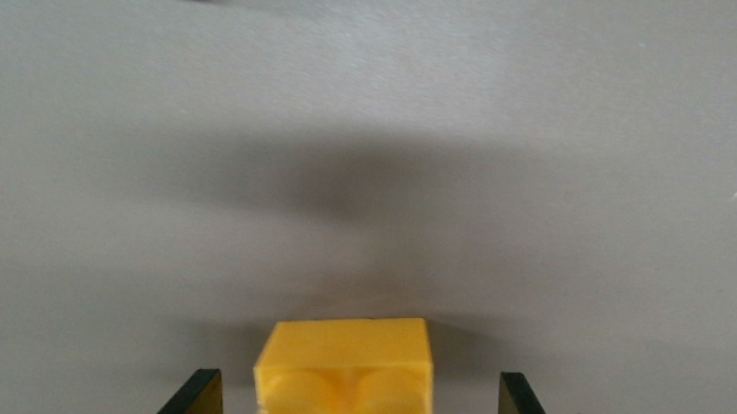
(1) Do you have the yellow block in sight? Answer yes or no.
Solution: yes
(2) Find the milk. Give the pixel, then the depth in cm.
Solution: not in this picture
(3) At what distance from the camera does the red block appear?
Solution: no red block in view
